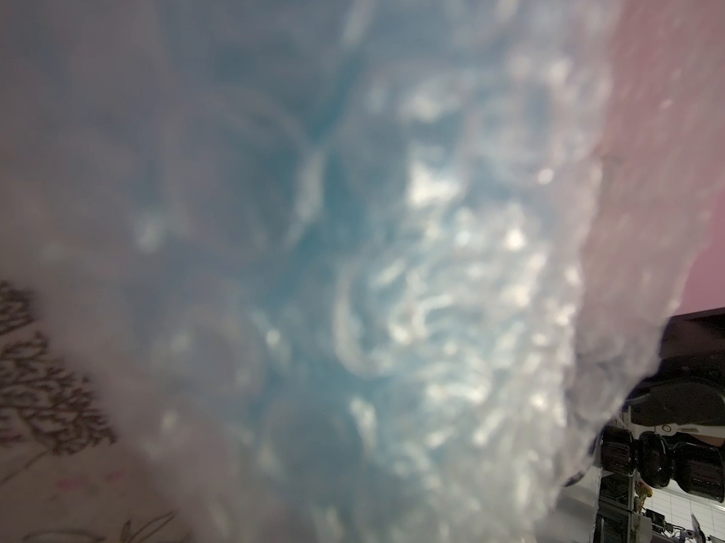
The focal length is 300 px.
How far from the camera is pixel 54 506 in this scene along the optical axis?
0.209 feet

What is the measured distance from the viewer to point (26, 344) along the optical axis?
0.066 metres

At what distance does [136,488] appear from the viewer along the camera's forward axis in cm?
7.4

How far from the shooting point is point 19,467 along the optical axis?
6.1 centimetres

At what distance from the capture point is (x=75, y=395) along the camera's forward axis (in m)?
0.071

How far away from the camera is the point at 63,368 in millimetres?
70

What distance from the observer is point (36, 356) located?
6.7 cm

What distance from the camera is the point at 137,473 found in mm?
77

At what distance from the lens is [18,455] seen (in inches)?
2.41
